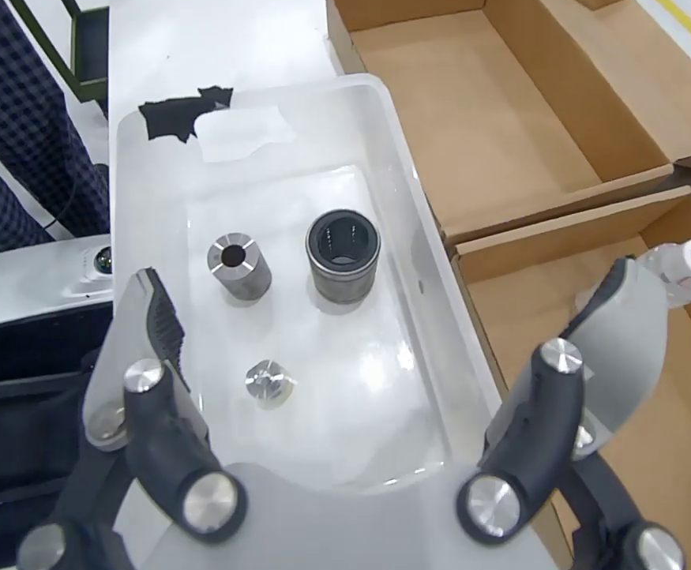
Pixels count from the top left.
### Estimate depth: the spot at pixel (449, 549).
Maybe 5.6 cm.

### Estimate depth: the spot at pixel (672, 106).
Maybe 40.8 cm.

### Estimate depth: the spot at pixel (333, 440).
Maybe 28.5 cm.

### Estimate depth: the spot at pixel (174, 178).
Maybe 32.8 cm.

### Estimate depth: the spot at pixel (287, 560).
Maybe 5.6 cm.

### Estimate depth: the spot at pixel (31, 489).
Maybe 54.4 cm.

